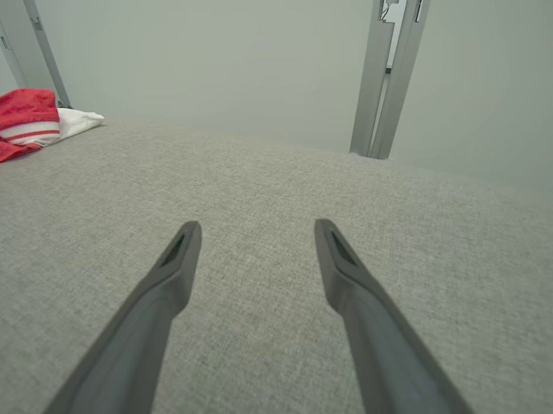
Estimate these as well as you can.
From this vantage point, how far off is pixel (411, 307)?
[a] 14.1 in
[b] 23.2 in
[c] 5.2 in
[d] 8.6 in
c
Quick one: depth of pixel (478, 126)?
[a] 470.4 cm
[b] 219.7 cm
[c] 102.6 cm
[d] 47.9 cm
d
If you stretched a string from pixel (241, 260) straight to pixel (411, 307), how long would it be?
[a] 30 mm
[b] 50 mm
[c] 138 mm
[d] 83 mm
d
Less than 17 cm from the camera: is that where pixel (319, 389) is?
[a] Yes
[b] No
a
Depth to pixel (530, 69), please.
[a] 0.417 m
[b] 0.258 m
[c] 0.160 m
a
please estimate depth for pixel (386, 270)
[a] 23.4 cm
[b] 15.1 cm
b
